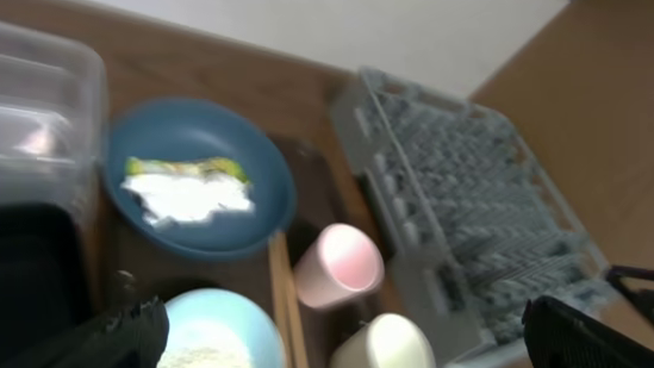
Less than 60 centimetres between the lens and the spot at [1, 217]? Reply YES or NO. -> YES
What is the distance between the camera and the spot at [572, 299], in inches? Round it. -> Around 28 inches.
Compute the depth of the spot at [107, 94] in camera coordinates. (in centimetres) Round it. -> I'd say 47 centimetres.
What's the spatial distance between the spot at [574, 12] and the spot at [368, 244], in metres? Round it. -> Straight line: 0.85 metres.
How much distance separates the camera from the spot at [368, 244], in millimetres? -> It's 434 millimetres away.
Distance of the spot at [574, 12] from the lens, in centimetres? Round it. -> 88 centimetres.
